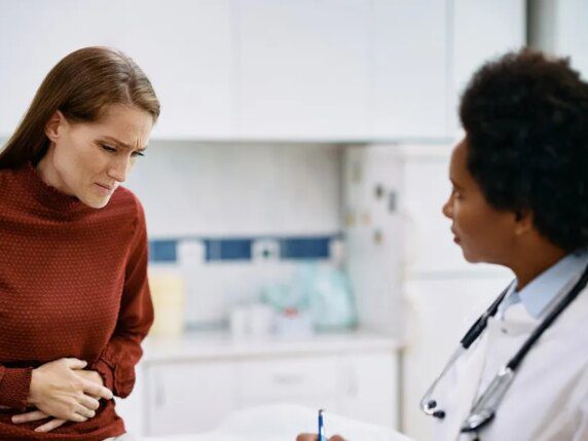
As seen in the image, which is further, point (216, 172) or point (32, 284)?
point (216, 172)

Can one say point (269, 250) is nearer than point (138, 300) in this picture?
No

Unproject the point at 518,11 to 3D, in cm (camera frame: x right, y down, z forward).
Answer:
(102, -95, 362)

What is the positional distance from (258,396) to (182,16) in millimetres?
1552

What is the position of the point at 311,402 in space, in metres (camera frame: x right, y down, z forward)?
(0.07, 0.75, 3.22)

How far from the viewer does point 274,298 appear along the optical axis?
359 centimetres

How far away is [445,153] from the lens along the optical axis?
10.8ft

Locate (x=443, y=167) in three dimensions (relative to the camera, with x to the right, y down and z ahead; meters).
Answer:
(0.63, -0.22, 3.32)

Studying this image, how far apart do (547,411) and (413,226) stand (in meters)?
2.18

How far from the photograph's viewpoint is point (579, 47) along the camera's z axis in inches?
145

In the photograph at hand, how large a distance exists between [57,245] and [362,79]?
6.89 feet

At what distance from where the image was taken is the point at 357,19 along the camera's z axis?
337cm

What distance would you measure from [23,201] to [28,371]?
0.33 metres

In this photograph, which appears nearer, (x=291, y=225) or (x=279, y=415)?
(x=279, y=415)

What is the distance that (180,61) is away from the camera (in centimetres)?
311

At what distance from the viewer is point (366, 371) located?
329cm

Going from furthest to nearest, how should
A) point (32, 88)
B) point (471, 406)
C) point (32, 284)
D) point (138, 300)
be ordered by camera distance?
point (32, 88) > point (138, 300) > point (32, 284) > point (471, 406)

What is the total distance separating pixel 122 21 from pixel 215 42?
38 centimetres

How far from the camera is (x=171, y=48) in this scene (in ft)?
10.1

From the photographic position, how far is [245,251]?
3.66m

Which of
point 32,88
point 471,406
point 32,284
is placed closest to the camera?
point 471,406

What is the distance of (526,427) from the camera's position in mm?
1115

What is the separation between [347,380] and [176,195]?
112 cm
